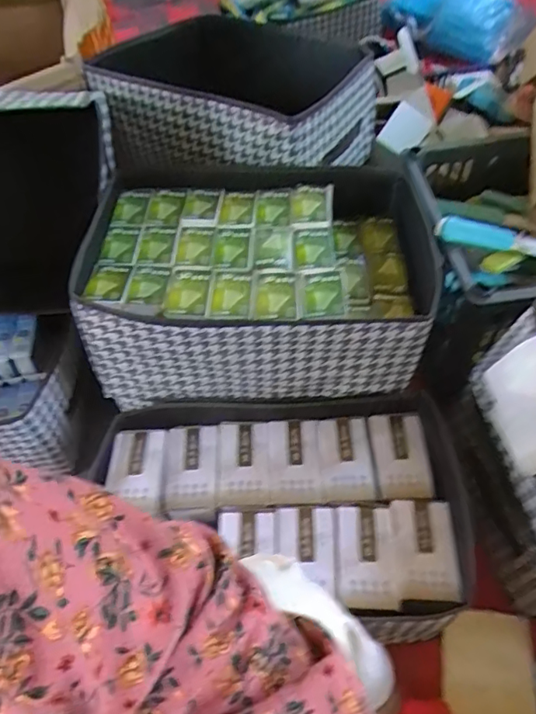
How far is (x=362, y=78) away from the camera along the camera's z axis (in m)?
0.882

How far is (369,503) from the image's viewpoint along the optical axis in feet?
2.246

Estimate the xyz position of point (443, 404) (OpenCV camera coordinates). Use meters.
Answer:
(0.298, 0.081, 0.910)

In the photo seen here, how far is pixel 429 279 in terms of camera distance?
0.660 m

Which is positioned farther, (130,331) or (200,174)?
(200,174)

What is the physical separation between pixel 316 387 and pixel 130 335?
24.7cm

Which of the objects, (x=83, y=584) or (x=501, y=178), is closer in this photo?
(x=83, y=584)

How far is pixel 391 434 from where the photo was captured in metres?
0.737

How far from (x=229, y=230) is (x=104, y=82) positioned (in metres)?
0.396

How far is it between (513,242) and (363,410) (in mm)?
352

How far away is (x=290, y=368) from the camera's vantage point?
66.4 centimetres

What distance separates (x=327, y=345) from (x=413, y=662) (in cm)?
43.8

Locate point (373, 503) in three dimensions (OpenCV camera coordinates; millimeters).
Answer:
(135, 187, 686)

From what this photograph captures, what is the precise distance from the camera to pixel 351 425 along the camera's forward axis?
0.746 meters

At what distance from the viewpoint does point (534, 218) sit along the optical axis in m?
0.801

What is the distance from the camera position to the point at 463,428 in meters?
0.761

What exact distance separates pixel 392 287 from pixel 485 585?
17.31 inches

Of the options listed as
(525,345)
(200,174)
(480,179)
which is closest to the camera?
(525,345)

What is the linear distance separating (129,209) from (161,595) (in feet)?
2.154

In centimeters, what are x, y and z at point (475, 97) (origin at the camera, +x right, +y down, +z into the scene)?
(42.8, -53.5, 110.4)

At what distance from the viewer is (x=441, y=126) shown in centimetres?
112.7

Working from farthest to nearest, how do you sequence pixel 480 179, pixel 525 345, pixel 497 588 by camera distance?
1. pixel 480 179
2. pixel 497 588
3. pixel 525 345

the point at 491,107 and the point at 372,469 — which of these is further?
the point at 491,107
